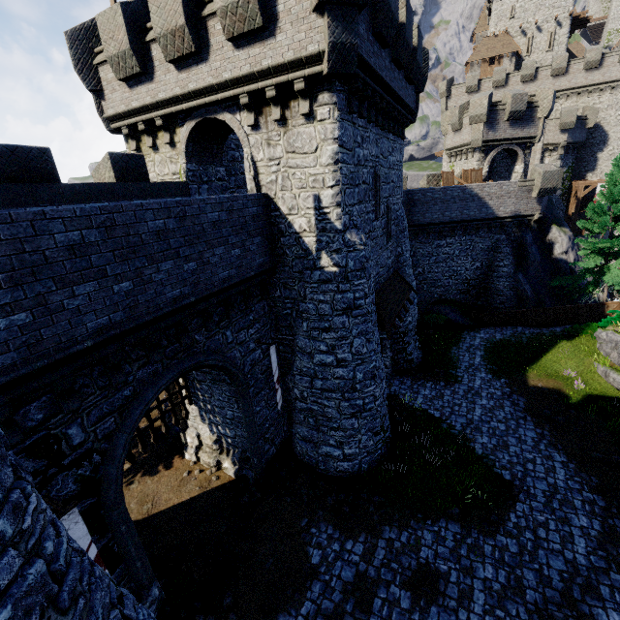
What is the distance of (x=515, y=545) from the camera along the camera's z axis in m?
9.75

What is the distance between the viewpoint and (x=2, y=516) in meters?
3.05

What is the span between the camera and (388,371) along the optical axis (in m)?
18.7

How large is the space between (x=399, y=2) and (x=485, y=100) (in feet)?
60.5

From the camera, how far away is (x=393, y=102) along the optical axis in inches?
501

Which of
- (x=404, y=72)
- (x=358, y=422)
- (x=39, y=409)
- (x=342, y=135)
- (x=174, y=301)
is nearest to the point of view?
(x=39, y=409)

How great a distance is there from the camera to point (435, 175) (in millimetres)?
26906

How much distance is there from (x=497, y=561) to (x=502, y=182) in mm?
23785

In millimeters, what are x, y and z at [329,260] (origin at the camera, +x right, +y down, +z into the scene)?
(688, -1728, 10734)

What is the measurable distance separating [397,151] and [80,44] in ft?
45.2

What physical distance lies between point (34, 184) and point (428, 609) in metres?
15.4

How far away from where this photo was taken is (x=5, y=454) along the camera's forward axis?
340 centimetres

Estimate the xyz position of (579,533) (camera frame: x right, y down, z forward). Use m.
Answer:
(8.59, 7.11, 9.87)

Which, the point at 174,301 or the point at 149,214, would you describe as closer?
the point at 149,214

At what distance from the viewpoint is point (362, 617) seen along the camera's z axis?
841 cm

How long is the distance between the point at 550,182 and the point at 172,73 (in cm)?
2569

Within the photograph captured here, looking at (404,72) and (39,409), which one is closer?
(39,409)

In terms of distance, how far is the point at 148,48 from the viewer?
10555 mm

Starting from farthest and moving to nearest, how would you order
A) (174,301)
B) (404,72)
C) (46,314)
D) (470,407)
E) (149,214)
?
1. (470,407)
2. (404,72)
3. (174,301)
4. (149,214)
5. (46,314)

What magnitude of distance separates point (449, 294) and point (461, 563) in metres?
20.9

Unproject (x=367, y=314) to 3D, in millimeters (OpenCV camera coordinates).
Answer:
(2144, 162, 11531)

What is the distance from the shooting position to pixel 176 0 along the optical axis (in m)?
9.00

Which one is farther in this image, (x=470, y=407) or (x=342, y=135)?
(x=470, y=407)
